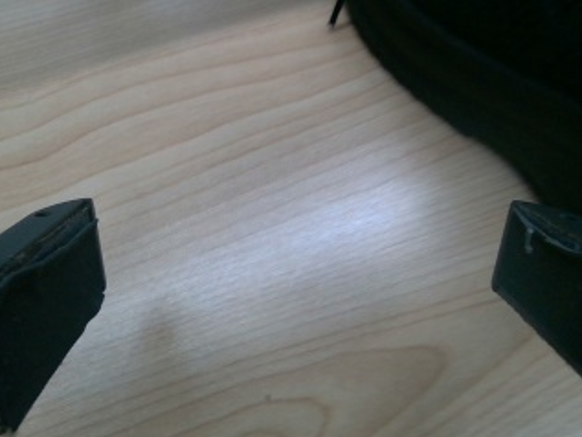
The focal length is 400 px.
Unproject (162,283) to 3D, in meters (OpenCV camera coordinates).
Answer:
(-0.040, 0.020, 0.122)

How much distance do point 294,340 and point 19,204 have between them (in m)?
0.10

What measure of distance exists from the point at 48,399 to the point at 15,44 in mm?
142

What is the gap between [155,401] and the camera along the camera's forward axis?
0.11 metres

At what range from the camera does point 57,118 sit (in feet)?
0.48

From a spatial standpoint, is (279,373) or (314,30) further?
(314,30)

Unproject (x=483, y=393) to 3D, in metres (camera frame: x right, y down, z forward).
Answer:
(0.054, 0.050, 0.114)

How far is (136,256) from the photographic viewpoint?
0.12 metres

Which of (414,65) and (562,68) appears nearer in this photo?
(562,68)

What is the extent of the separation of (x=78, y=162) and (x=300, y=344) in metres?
0.10

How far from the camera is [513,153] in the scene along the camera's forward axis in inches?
5.68

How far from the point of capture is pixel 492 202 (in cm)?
14.1

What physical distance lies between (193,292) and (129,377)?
0.03 m

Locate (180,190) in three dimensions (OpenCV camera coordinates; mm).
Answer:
(-38, -10, 136)

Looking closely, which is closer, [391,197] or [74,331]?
[74,331]

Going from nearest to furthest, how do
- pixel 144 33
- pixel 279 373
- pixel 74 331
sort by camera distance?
pixel 74 331
pixel 279 373
pixel 144 33

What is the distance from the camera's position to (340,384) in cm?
11.3

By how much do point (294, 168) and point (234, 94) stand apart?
0.133 ft

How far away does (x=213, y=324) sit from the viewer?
118 mm

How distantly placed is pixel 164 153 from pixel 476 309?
11.6 cm

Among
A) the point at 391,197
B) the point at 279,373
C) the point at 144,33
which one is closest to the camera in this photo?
the point at 279,373

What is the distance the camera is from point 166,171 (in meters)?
0.14

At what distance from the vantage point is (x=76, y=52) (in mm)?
160
